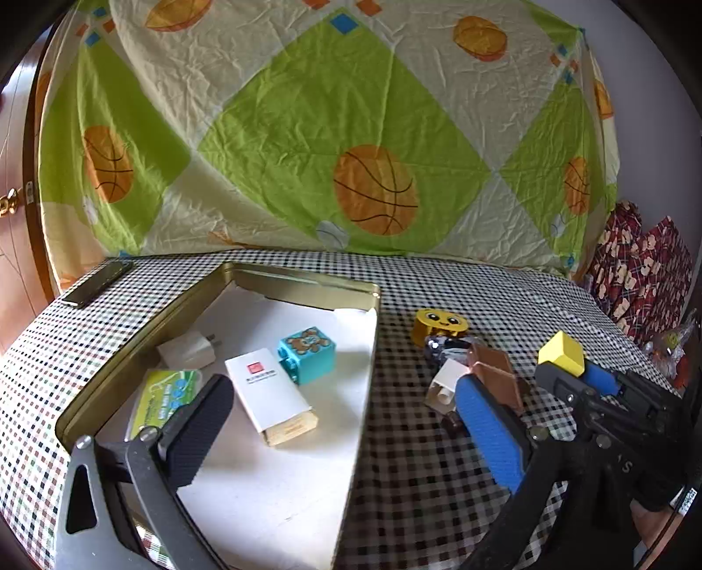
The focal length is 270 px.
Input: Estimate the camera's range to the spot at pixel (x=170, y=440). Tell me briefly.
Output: It's 6.1 cm away.
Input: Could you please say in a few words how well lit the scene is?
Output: Fairly well lit, with dark corners
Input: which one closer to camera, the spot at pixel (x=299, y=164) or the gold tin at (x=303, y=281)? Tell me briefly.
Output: I'd say the gold tin at (x=303, y=281).
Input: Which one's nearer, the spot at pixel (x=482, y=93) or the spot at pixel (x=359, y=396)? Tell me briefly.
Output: The spot at pixel (x=359, y=396) is nearer.
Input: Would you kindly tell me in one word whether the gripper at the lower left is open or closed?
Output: Open
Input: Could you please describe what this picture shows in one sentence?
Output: Robot grippers are working over a table with a checked cloth, where a shallow gold-rimmed tray holds a few small items and more objects sit beside it, with a basketball-patterned sheet hanging behind.
